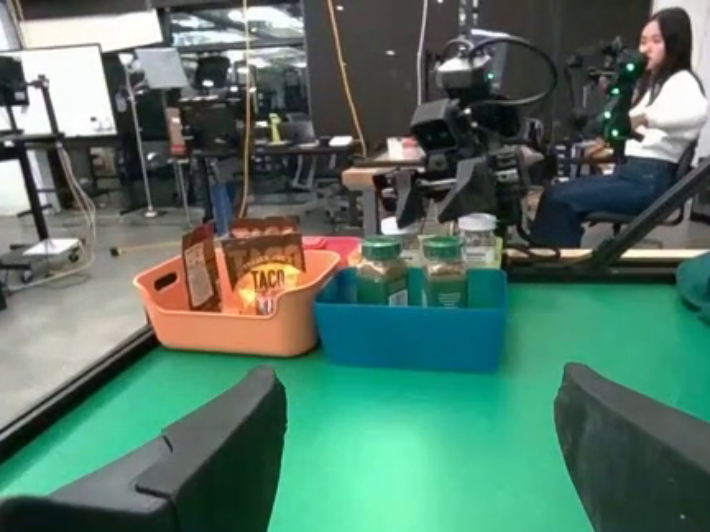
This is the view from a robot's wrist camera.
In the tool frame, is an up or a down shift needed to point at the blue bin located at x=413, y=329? Down
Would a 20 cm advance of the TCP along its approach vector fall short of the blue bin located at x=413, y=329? Yes
